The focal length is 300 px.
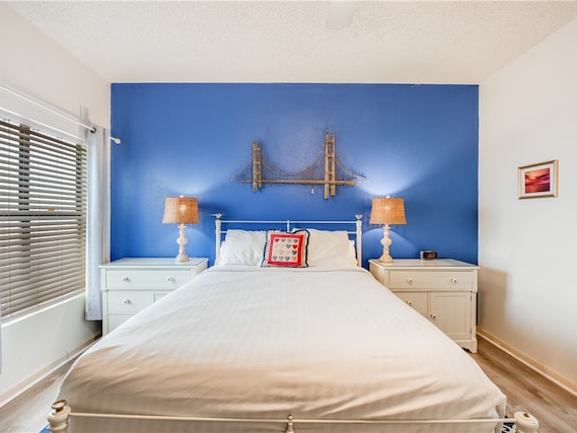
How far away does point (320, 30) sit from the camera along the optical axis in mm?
2157

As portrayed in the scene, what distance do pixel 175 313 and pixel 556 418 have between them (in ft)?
7.31

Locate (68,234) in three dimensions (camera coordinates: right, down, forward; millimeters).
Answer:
(-1867, 156, 2523)

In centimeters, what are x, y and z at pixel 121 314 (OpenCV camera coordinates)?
(-145, 86, 259)

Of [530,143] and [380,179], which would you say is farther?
[380,179]

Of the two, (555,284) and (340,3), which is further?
(555,284)

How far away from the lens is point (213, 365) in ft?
3.31

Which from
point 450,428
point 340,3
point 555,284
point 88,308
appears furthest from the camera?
point 88,308

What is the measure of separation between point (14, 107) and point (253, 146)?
1.78 metres

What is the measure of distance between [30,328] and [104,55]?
2.19 m

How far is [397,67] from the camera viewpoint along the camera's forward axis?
2.68m

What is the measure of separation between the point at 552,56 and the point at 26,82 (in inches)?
149

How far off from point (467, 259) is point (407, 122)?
60.4 inches

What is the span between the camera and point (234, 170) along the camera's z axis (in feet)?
9.93

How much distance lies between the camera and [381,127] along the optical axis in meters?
3.03

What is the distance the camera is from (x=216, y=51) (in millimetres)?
2425

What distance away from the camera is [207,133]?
302cm

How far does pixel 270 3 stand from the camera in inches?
74.2

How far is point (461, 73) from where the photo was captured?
9.20 feet

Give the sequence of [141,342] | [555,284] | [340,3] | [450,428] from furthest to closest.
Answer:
[555,284], [340,3], [141,342], [450,428]

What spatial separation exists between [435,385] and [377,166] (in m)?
2.35

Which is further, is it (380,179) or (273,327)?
(380,179)

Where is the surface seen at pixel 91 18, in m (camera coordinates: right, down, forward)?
(-1.35, -1.35, 2.04)
